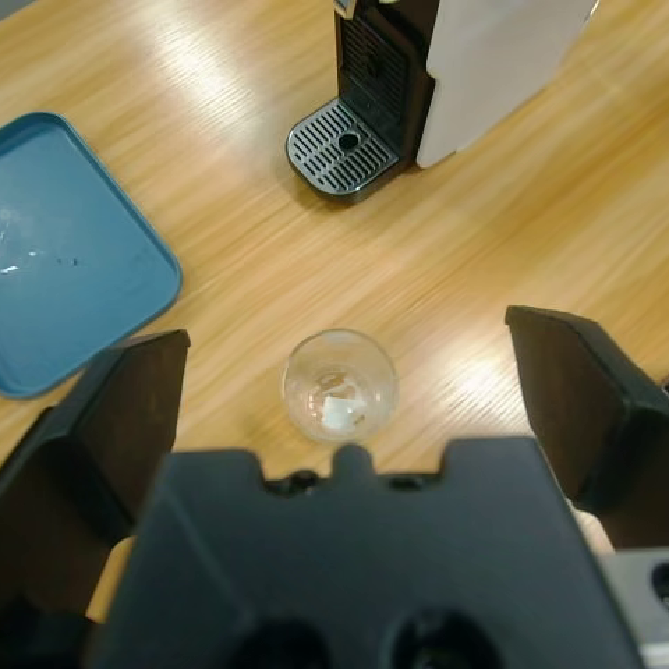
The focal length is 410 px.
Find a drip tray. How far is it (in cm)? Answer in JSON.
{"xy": [335, 149], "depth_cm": 35.7}
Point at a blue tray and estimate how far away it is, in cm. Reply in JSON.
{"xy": [43, 264], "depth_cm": 35.0}
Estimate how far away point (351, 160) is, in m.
0.355
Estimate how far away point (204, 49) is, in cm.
40.8
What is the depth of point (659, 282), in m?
0.364
